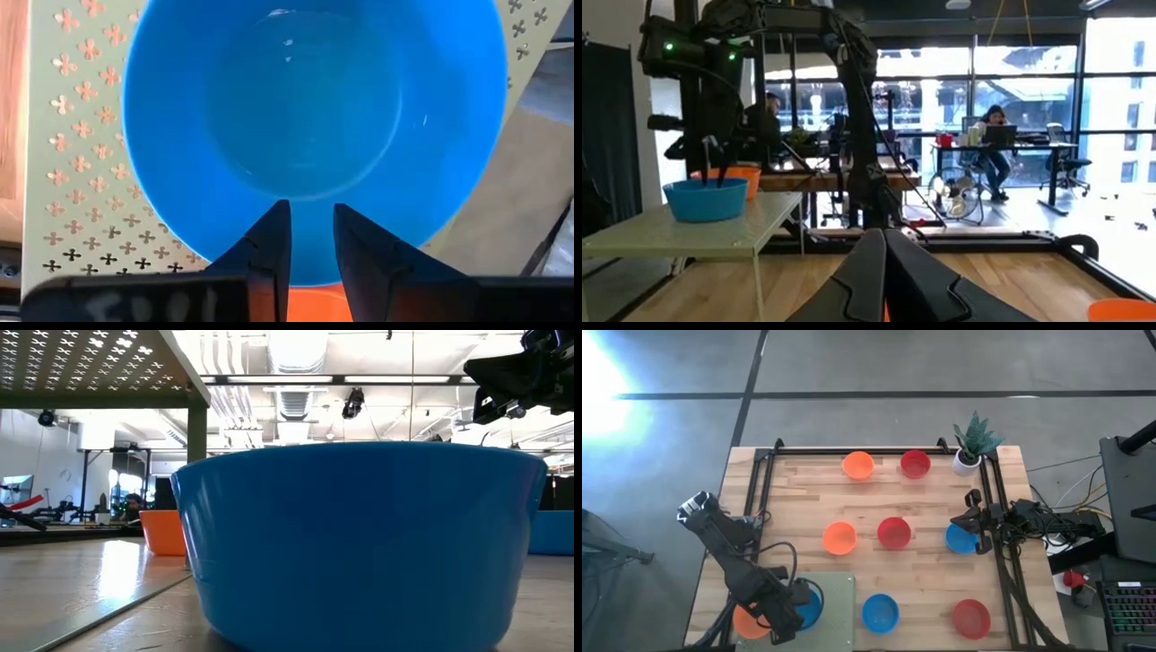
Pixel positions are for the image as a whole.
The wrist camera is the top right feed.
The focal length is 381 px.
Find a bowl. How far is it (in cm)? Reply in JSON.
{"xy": [707, 199], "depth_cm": 51.3}
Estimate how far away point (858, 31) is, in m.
0.671
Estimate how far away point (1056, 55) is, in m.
4.257
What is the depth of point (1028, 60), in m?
4.284
